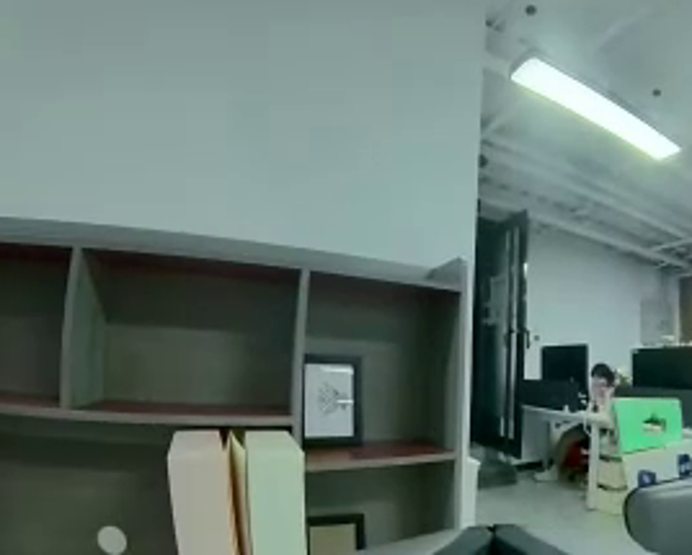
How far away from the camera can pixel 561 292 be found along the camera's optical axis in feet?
11.474

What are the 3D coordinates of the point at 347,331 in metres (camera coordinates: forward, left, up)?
(0.691, 0.000, -0.094)

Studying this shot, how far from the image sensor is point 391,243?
2.405ft

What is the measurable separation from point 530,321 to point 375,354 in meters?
3.153

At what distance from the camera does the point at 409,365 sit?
0.701m

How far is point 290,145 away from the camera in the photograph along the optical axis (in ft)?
2.355

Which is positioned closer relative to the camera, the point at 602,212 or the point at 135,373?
the point at 135,373

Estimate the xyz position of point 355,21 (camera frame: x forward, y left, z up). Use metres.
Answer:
(0.795, 0.009, 0.540)

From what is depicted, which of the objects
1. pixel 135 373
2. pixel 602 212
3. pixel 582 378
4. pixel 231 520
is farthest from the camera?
pixel 602 212

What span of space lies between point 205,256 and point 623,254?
4.677 meters

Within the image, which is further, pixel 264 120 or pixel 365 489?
pixel 264 120

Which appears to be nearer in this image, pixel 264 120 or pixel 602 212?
pixel 264 120

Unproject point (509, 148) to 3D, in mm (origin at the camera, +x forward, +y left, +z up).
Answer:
(2569, -1096, 950)

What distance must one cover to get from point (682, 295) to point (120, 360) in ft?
18.329

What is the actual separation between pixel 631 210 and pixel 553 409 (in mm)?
2018

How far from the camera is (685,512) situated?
0.074 m

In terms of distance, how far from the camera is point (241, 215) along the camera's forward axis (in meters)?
0.679

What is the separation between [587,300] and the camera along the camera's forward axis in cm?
356.0

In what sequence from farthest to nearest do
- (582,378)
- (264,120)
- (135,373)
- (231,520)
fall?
1. (582,378)
2. (264,120)
3. (135,373)
4. (231,520)

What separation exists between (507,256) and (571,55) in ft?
6.325

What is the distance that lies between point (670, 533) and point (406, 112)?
2.718 feet

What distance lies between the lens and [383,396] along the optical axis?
0.681 metres

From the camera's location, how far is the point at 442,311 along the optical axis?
0.671 meters
